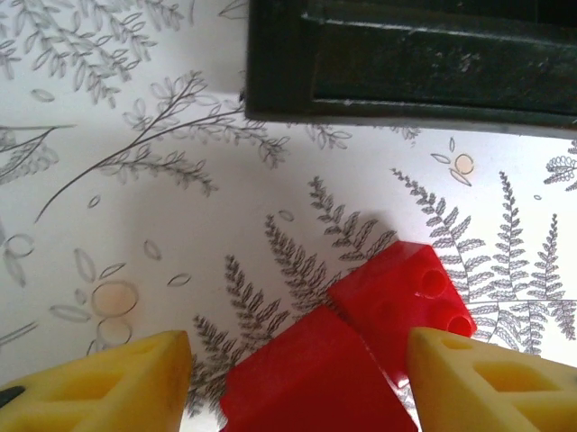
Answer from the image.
In the actual world, the surface at x=65, y=156 is how far from the black bin seen at x=415, y=58, in centimeters?
Answer:
9.9 centimeters
Would the surface at x=269, y=289 be more than 17 centimeters from the camera in this shot? Reply YES or NO.
Answer:
NO
What's the range from the camera to the black bin seen at x=415, y=58, in centimeters?
Answer:
8.0 centimeters
How far is the surface at x=495, y=64 located from the surface at x=431, y=239, in centimeters?
Answer:
6.1 centimeters
Give the depth of the surface at x=65, y=156 relative to the camera. Measure in centimeters.
Answer:
10.2 centimeters
what depth is the surface at x=454, y=304 at
Measure in centimeters.
Answer:
10.3 centimeters
Say the depth of the surface at x=431, y=239. Measure in centimeters.
Answer:
12.4 centimeters
